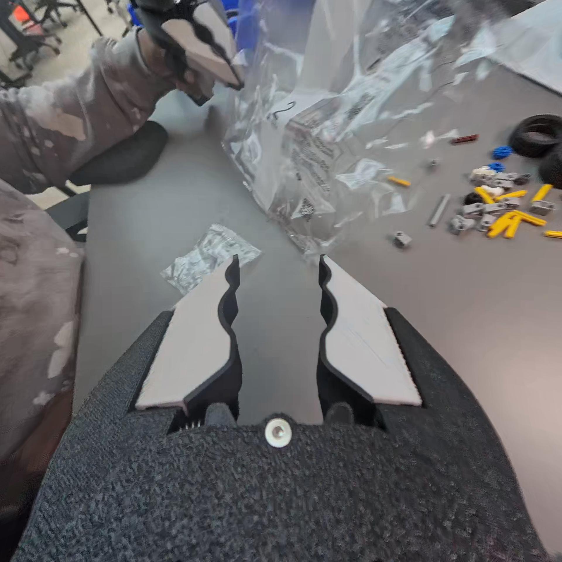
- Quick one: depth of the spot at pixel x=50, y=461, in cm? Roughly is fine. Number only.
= 26
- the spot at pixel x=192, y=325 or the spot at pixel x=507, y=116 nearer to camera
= spot at pixel x=192, y=325
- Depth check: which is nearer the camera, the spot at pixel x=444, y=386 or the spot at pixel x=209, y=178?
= spot at pixel x=444, y=386
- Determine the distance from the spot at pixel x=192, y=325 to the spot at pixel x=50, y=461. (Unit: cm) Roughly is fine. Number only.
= 34
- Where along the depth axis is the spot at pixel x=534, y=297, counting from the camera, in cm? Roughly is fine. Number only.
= 18
